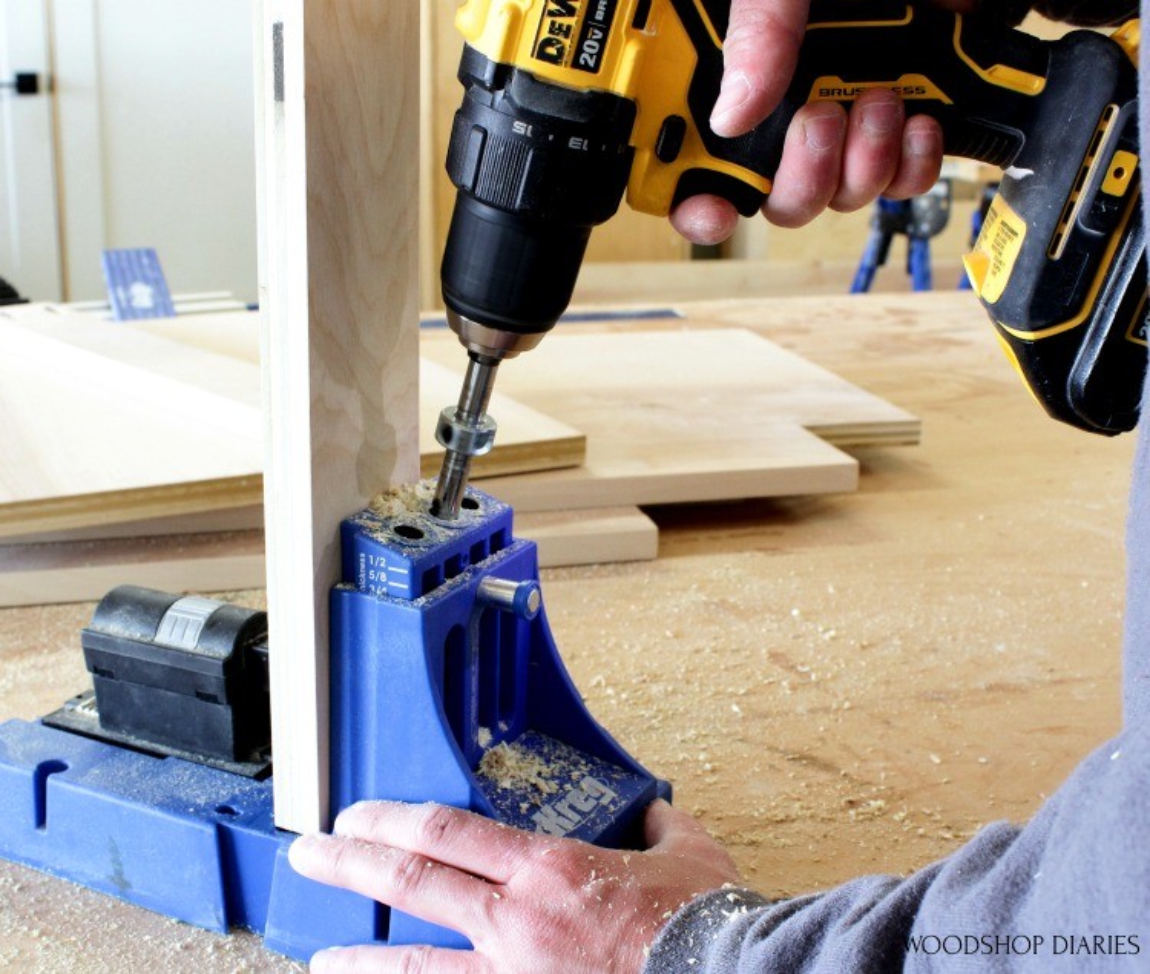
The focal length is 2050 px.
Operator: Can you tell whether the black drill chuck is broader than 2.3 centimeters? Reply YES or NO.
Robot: YES
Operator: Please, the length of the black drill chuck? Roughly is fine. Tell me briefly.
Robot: It measures roughly 8 centimeters.
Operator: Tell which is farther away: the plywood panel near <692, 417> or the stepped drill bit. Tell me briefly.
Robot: The plywood panel is further.
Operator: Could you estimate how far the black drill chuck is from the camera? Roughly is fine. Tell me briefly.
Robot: It's 67 centimeters away.
